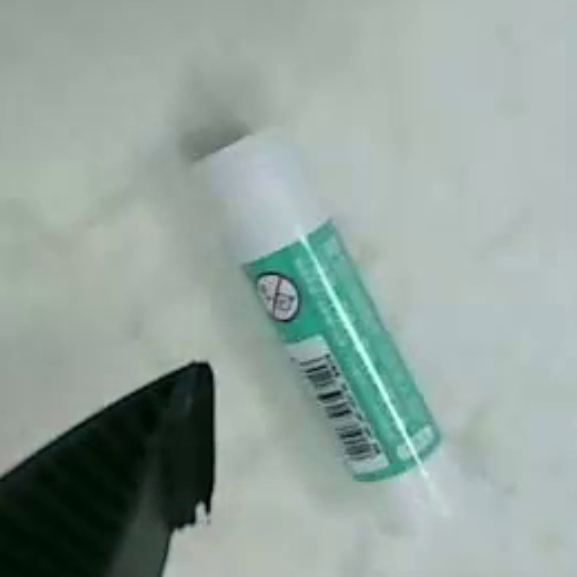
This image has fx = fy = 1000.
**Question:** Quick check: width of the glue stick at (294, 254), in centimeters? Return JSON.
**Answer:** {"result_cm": 2.0}

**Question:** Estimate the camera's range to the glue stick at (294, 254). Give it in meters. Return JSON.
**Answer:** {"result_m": 0.195}

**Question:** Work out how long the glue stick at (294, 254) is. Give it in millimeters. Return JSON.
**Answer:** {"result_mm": 89}

